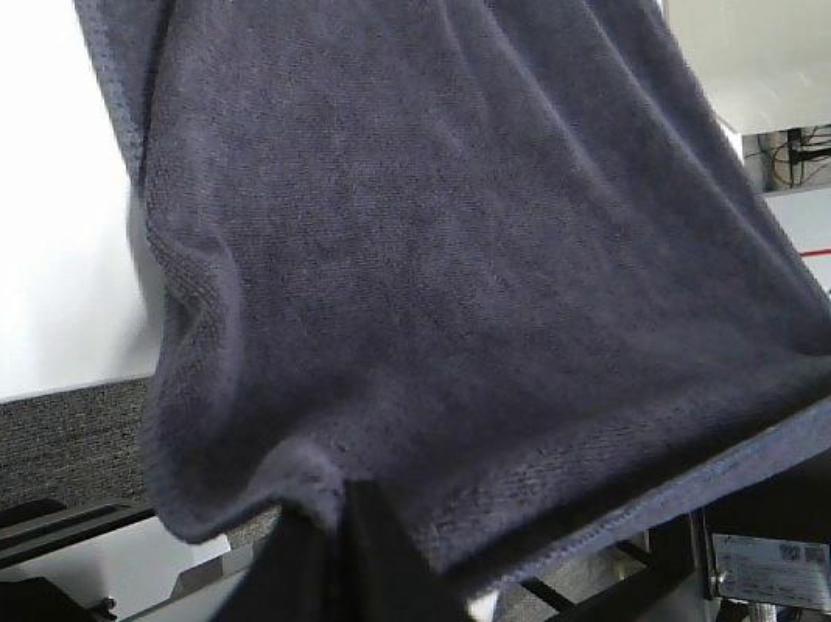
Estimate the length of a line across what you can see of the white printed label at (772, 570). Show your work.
True size ≈ 3.8 cm
Edge pixels: (769, 602), (775, 540)
Apparent size = √((775 − 769)² + (602 − 540)²) = 62 px
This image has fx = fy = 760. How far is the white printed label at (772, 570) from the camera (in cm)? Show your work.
Distance = focal length × true size / apparent size = 760 × 3.8 / 62 = 46.6 cm
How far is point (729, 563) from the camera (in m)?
0.475
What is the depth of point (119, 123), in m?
0.206
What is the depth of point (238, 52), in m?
0.226
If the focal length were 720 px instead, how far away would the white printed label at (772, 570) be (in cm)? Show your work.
Distance = focal length × true size / apparent size = 720 × 3.8 / 62 = 44.1 cm
